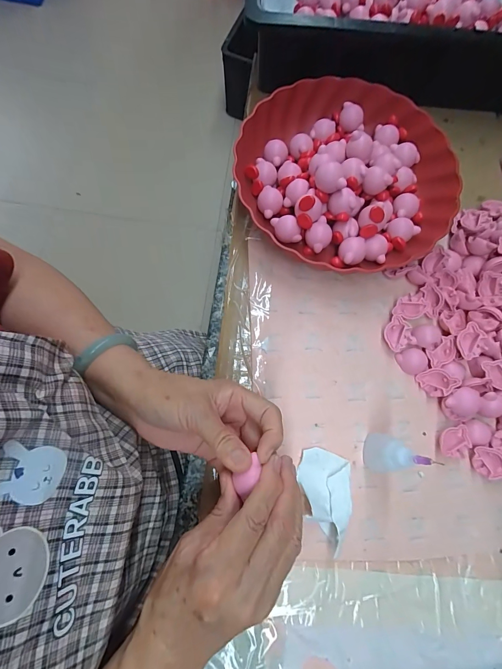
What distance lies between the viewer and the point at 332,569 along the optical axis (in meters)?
0.286

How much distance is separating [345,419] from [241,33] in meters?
1.362

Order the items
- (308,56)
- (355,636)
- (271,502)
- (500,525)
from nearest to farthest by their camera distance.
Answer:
(271,502) < (355,636) < (500,525) < (308,56)

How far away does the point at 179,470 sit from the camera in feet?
1.023

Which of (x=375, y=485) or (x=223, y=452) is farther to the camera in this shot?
(x=375, y=485)

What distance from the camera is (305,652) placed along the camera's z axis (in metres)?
0.269

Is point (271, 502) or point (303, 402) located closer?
point (271, 502)

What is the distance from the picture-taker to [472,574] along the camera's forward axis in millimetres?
292

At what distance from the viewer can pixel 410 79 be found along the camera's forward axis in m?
0.408

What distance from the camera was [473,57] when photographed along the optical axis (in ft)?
1.232

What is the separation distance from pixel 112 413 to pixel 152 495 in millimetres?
89

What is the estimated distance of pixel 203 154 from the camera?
1.645 metres

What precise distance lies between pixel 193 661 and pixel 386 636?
18.3cm

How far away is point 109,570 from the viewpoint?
0.209 m

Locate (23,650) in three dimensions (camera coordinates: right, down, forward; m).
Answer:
(-0.121, 0.168, 0.167)

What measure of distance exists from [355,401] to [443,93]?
434mm

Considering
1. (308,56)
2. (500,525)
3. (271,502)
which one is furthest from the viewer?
(308,56)

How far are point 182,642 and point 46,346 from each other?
206 mm

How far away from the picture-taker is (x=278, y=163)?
373 millimetres

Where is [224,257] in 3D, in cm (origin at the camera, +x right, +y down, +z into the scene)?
(-3.1, -9.0, 36.8)

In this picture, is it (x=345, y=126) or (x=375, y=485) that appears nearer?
(x=375, y=485)

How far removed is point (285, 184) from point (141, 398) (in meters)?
0.276

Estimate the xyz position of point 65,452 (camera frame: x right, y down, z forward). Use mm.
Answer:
(-117, 74, 198)
